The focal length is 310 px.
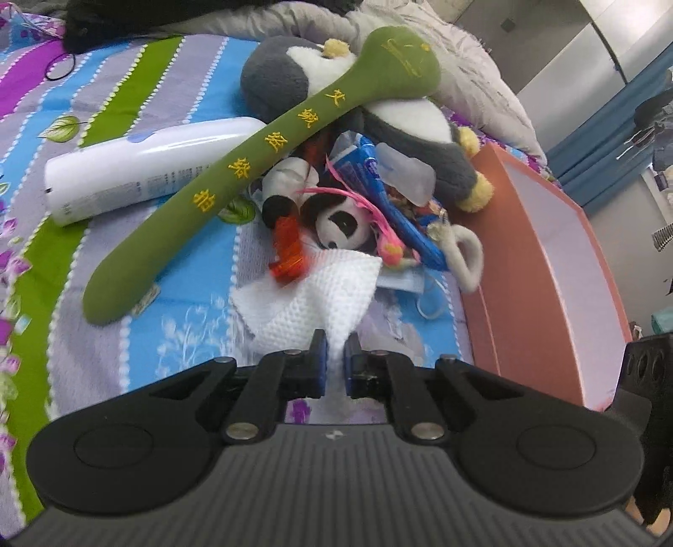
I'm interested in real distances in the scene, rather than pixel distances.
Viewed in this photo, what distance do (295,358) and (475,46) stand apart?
1389mm

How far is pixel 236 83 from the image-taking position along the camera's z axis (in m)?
0.345

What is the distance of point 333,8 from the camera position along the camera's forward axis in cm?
41.9

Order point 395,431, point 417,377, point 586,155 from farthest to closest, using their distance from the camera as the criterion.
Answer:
1. point 586,155
2. point 417,377
3. point 395,431

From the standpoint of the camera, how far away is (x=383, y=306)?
299 mm

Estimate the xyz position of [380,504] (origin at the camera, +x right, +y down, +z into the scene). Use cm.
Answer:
(0.7, 3.9, 4.0)

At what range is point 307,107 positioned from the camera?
0.807 feet

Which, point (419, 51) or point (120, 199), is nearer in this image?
point (120, 199)

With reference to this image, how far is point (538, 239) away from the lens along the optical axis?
27.4cm

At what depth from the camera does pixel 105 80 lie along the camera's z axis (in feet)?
0.838

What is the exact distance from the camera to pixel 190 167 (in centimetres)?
22.8

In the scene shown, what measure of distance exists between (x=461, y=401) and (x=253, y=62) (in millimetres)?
361

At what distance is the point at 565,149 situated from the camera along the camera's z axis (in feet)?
6.114

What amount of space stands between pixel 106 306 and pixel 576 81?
7.937ft

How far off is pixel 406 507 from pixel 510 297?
1.007ft

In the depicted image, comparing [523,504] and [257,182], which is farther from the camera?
[257,182]

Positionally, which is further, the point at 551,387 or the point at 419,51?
the point at 419,51

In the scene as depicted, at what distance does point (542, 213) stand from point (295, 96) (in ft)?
1.527

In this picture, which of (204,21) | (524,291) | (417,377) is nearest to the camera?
(417,377)

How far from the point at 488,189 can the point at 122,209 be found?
14.90 inches

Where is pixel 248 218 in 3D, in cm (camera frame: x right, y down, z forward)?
(-7.9, -4.2, 27.3)

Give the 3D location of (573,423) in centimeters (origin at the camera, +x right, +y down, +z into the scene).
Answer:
(5.5, 3.7, 5.1)

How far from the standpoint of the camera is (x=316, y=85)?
0.893 ft
